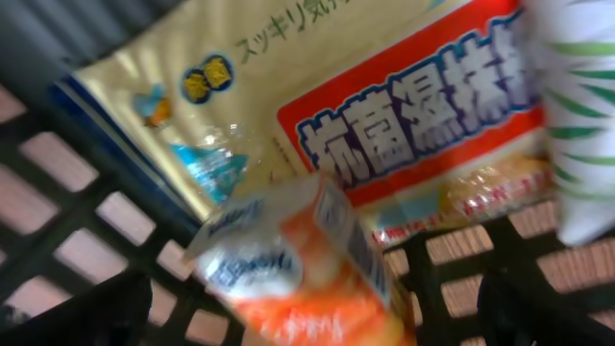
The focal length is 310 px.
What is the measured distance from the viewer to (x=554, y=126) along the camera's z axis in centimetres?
8.4

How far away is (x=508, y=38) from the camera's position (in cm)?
8.5

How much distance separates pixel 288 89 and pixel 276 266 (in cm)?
5.3

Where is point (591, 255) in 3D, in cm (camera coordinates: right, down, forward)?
(10.0, 2.9, 10.9)

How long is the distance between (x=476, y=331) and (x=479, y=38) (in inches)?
3.91

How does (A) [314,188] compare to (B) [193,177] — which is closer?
(A) [314,188]

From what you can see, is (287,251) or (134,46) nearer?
(287,251)

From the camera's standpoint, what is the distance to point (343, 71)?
0.304 feet

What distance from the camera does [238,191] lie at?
11.7 centimetres

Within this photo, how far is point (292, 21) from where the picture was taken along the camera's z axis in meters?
0.091

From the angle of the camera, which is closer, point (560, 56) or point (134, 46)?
point (560, 56)

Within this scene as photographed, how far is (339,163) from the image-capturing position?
4.08 inches

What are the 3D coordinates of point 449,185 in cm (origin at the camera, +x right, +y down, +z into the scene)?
(4.7, 0.4, 10.3)

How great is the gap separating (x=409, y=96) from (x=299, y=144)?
37mm

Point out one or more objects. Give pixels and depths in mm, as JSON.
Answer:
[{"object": "orange-and-white packet", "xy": [299, 269], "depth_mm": 82}, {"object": "yellow pack", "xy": [385, 106], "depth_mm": 95}]

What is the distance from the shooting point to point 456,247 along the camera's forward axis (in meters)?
0.136

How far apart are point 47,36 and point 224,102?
0.274 feet

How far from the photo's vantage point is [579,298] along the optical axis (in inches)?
4.04
